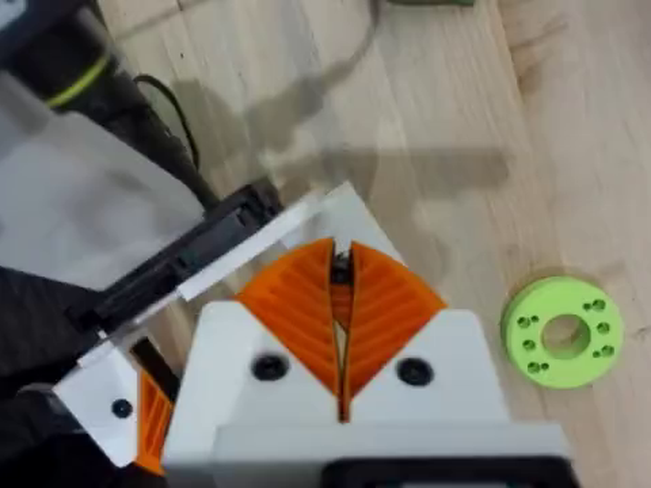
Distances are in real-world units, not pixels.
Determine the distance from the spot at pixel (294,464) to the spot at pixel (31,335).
Somewhere around 1.617 m.
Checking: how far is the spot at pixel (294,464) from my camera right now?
Looks like 0.099 m.
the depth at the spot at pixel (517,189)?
That's 0.386 m.
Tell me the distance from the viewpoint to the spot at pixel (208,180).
It's about 0.395 m away.
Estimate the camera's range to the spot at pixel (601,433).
Its depth is about 0.427 m.
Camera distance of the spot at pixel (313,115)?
I'd say 0.381 m.
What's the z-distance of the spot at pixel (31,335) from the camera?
Close to 1.455 m.
